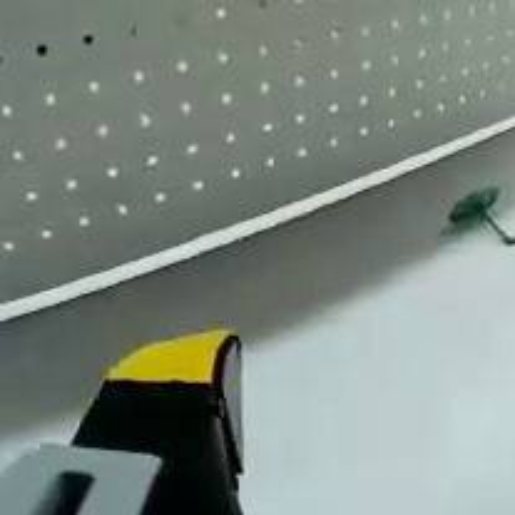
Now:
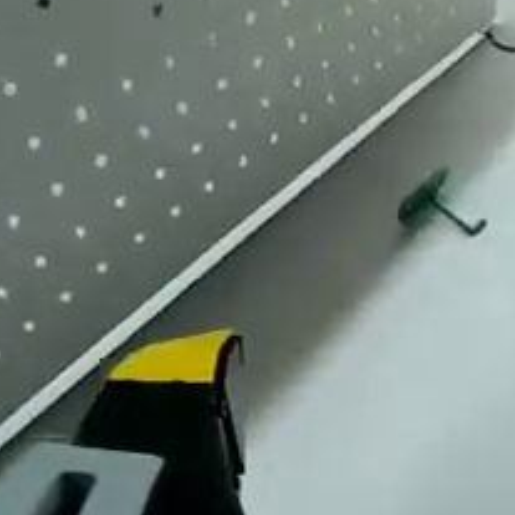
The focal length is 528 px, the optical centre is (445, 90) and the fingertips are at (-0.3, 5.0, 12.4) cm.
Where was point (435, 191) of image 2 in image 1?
[487, 205]
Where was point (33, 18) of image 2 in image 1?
out of view
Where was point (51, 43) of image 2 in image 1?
[170, 11]
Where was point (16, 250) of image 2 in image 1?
[97, 155]
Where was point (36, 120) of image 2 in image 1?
[142, 61]
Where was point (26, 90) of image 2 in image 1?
[139, 39]
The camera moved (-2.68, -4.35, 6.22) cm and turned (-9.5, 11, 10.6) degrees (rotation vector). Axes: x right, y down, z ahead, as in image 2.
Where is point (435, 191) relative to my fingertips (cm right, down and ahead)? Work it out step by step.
Match in image 1: (487, 205)
Lens distortion: small
Without the rotation = (487, 205) rotated by (9.5, -11, -10.6) degrees = (398, 116)
Shift in y = 116 - 191 = -75 px
Pixels from centre = 116 - 90 = 26 px
Depth = (focal length × move down - pixels from centre × move ahead) / shift = (528 × (-4.35) - 26 × 6.22) / (-75) = (-2296.8 - 161.72) / (-75) = -2458.52 / (-75) = 32.8 cm
Right of the camera = (x - centre x) × depth / focal length = (435 - 445) × 32.8 / 528 = -0.6 cm
Down from the camera = (y - centre y) × depth / focal length = (191 - 90) × 32.8 / 528 = 6.3 cm
Offset = (right, down, depth) - fingertips = (-0.6, 6.3, 32.8) - (-0.3, 5.0, 12.4) = (-0.3, 1.3, 20.4) cm
Between the fingers? no
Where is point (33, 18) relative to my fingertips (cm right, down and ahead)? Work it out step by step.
Match in image 1: out of view, so can't triangulate
Estimated depth ≈ 15.6 cm
Right of the camera ≈ -15.8 cm
Down from the camera ≈ -2.8 cm
Offset = (right, down, depth) - fingertips = (-15.8, -2.8, 15.6) - (-0.3, 5.0, 12.4) = (-15.5, -7.8, 3.2) cm
Between the fingers? no
